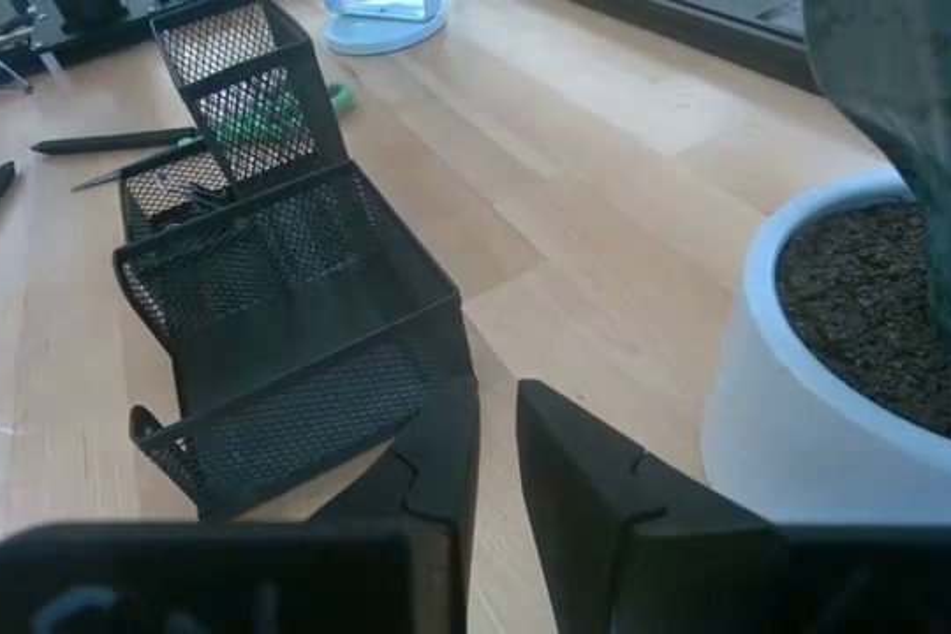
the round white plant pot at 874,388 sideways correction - Right: 75 millimeters.
